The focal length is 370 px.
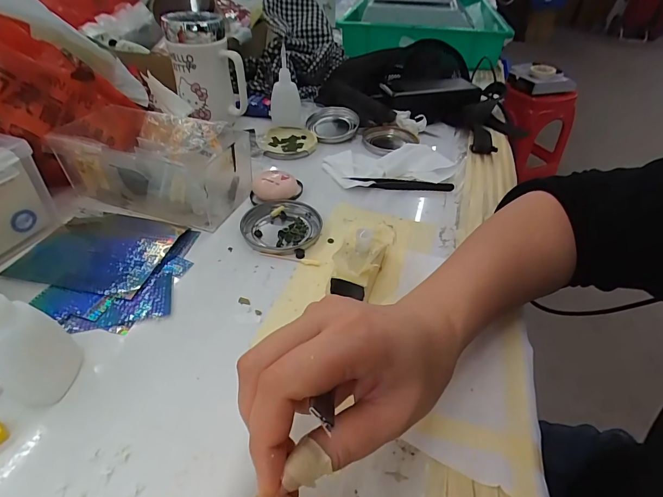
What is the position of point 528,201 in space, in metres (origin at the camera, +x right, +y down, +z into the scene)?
(0.167, -0.040, 0.317)

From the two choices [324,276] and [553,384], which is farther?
[553,384]

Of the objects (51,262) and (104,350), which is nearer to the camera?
(104,350)

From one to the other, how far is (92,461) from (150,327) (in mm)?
94

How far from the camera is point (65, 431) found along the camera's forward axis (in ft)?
0.737

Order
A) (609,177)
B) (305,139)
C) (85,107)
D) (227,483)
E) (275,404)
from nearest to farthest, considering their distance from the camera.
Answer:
(275,404) → (227,483) → (609,177) → (85,107) → (305,139)

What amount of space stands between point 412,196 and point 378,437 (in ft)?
1.055

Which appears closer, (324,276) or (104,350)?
(104,350)

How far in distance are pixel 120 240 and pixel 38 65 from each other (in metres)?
0.170

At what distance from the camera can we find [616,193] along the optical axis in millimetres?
294

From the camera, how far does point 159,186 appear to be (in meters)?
0.363

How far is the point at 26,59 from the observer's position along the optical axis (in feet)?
1.061

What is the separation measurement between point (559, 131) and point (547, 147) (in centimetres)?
9.3

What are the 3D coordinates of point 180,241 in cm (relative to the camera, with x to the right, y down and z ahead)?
(-14.4, -0.7, 35.6)

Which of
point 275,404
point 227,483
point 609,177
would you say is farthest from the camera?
point 609,177

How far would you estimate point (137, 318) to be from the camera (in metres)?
0.290

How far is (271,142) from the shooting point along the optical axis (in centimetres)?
52.2

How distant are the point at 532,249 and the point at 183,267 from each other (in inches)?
11.27

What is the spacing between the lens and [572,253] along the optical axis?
0.957 feet

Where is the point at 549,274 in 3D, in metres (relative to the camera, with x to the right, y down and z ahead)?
(0.168, 0.020, 0.288)

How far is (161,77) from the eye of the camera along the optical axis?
543 mm

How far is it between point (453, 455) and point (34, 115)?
447 mm

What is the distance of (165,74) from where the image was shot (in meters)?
0.540
